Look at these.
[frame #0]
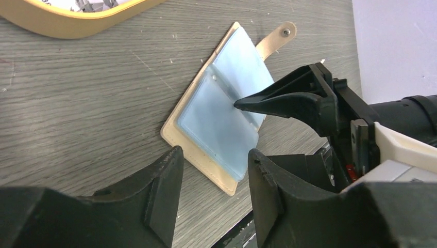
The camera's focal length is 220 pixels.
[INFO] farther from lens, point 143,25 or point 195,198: Point 195,198.
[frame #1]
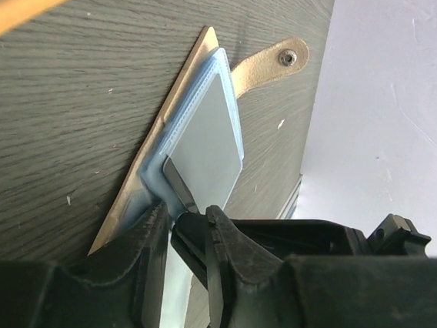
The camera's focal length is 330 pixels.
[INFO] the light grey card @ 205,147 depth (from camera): 179 mm.
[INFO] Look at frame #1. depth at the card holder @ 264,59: 210 mm.
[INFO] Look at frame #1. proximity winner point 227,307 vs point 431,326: Point 431,326.
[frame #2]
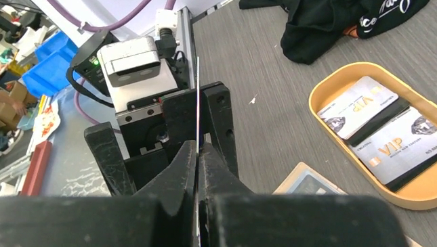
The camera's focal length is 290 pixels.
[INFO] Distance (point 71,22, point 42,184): 514 mm.
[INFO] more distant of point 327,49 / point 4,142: Point 4,142.
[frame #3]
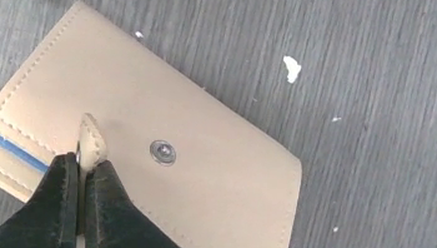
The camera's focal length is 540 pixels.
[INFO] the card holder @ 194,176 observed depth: 174 mm.
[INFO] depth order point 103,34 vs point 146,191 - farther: Point 103,34.
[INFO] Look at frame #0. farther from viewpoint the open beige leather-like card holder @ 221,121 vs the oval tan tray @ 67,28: The open beige leather-like card holder.
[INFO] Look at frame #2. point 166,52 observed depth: 232 mm.
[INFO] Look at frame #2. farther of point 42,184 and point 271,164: Point 42,184.
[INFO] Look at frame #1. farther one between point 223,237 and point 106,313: Point 223,237.
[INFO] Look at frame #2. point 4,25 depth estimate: 1215 mm.
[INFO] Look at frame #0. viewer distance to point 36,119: 123 mm.
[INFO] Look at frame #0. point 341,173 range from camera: 149 mm.
